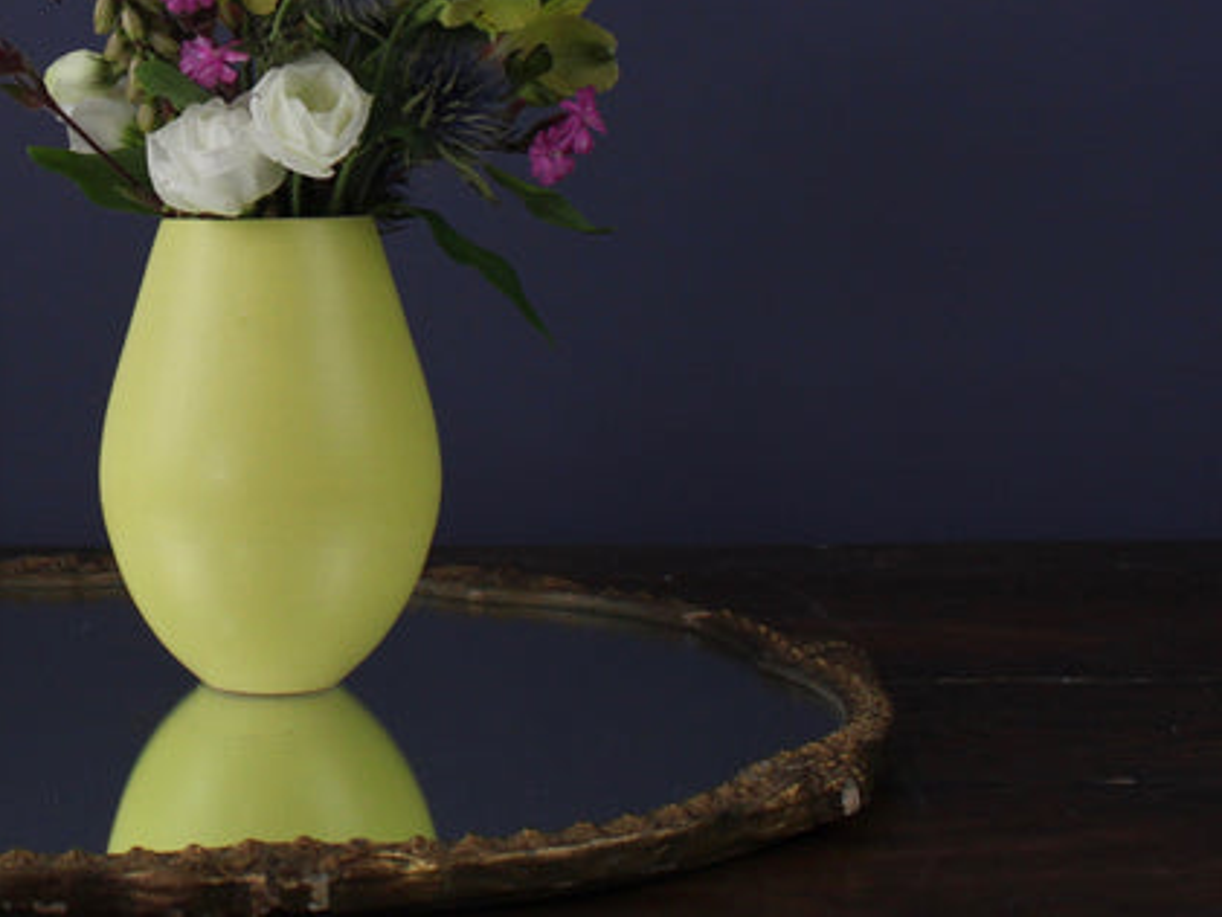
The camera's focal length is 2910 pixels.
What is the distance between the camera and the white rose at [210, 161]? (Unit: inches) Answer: 44.4 in
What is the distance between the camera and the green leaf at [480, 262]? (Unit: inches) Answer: 48.5 in
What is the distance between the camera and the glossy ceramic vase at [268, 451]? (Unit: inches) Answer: 45.4 in
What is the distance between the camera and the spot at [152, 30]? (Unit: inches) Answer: 45.6 in
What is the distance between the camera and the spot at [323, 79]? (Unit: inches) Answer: 44.6 in
